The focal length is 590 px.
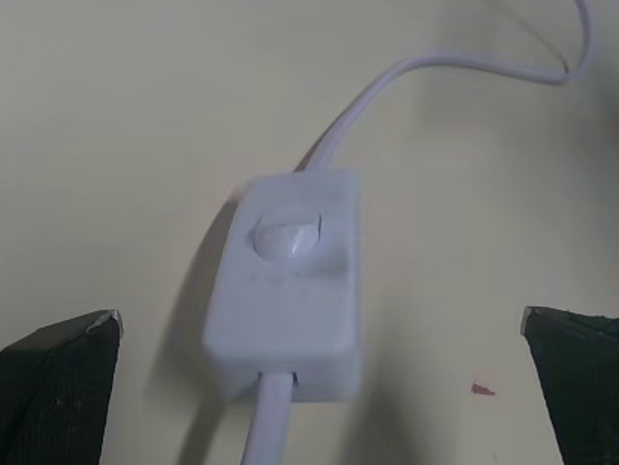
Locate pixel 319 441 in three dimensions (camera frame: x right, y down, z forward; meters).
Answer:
(0.002, 0.040, 0.111)

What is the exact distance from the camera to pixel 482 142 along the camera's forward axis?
0.210m

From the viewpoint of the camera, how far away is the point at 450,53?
0.243 m

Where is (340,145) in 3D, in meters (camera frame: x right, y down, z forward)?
(0.009, -0.025, 0.172)

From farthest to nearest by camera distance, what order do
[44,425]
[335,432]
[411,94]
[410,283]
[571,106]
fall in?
[571,106] > [411,94] > [410,283] > [335,432] > [44,425]

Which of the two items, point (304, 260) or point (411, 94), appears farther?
point (411, 94)

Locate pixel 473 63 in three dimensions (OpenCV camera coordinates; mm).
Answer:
(66, -68, 246)

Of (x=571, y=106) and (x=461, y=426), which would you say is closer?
(x=461, y=426)

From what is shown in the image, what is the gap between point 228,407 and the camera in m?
0.109

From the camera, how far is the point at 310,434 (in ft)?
0.367

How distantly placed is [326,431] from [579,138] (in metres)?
0.190

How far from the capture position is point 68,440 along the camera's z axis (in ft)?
0.240

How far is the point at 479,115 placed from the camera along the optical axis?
0.223 m

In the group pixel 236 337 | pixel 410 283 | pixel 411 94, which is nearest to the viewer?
pixel 236 337

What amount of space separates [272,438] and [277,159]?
0.088m

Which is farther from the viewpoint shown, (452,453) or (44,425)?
(452,453)

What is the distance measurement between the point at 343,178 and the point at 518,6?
0.240 m

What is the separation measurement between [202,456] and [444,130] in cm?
14.2

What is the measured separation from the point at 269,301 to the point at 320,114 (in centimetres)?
9.3

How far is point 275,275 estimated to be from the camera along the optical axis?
0.340 feet

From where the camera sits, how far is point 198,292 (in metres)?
0.123

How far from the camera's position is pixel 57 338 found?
0.079 metres
